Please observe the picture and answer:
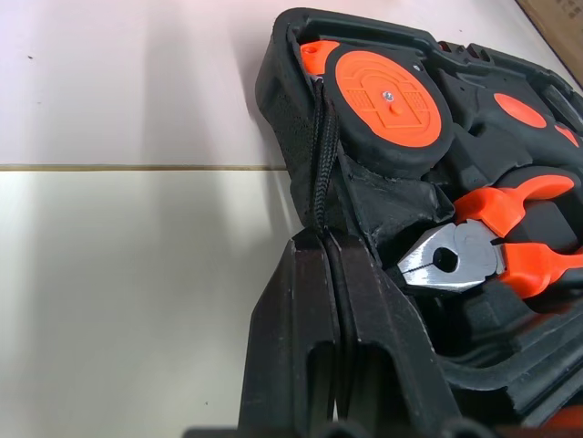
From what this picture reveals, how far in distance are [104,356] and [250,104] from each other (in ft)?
0.329

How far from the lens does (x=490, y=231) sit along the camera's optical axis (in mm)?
122

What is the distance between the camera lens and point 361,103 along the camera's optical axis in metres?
0.115

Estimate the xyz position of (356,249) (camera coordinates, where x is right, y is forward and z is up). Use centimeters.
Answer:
(1.5, 8.3, -0.6)

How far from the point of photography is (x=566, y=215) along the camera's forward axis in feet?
0.539

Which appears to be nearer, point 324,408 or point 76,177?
point 324,408

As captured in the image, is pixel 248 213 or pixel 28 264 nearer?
pixel 28 264

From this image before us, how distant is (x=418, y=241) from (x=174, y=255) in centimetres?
7.0

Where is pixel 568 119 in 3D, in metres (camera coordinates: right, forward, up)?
(0.168, 0.218, 0.062)

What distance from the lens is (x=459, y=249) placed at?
11.0 centimetres

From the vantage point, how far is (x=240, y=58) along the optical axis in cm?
15.1

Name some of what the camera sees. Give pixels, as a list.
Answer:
- black cord (320, 155)

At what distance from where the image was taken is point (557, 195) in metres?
0.166

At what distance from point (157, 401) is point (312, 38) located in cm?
13.0

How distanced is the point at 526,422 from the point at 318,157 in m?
0.083

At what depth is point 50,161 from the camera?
3.94 inches

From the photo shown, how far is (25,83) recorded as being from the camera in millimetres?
106

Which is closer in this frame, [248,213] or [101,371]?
[101,371]
